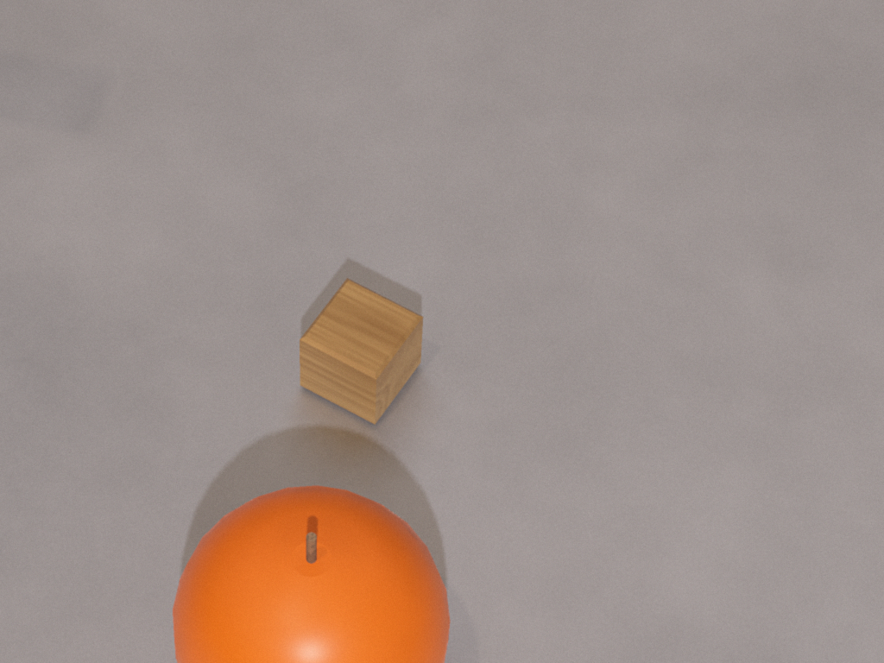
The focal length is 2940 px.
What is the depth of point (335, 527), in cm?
70.2
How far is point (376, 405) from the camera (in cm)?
78.4
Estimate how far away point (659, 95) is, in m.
0.861
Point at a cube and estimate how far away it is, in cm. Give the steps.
Location: (361, 350)
Endpoints: (333, 401), (387, 299)
Apparent span = sqrt((387 - 333)^2 + (401 - 299)^2) = 115 px
True span ≈ 3.2 cm
Depth = focal length * true span / apparent span = 2940 * 3.2 / 115 = 81.8 cm
